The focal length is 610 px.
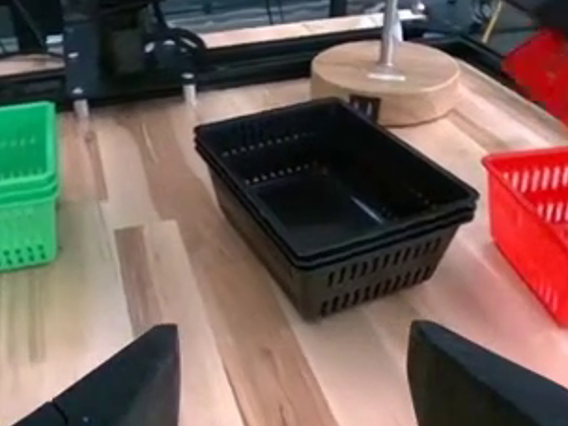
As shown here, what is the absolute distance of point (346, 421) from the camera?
11.38 inches

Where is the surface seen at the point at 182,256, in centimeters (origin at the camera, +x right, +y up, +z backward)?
(-6.7, -2.9, -39.4)

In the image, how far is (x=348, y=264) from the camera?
1.019 feet

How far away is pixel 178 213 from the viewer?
0.436m

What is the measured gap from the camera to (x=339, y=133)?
441mm

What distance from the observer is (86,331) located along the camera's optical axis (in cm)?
33.5

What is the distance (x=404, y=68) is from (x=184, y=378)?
38.7 cm

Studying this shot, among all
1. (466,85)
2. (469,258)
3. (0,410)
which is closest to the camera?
(0,410)

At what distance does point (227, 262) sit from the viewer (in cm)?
38.9

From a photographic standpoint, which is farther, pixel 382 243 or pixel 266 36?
pixel 266 36

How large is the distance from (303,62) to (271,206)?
10.88 inches

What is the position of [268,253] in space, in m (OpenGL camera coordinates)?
(-0.010, -0.023, -0.343)

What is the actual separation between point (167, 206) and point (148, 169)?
0.059 m

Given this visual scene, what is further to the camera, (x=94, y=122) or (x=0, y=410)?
(x=94, y=122)

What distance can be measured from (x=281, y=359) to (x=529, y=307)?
0.149 metres

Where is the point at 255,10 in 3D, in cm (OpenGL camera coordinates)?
(-17.4, 115.9, -353.5)

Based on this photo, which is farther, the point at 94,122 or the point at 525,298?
the point at 94,122

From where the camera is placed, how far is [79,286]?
36.7 cm

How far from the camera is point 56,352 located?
32.2 centimetres

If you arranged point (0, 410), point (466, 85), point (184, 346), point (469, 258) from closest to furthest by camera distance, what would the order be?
point (0, 410), point (184, 346), point (469, 258), point (466, 85)

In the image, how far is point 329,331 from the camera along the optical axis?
1.109 ft

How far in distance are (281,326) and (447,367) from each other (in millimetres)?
258

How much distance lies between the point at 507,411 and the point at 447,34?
693 mm
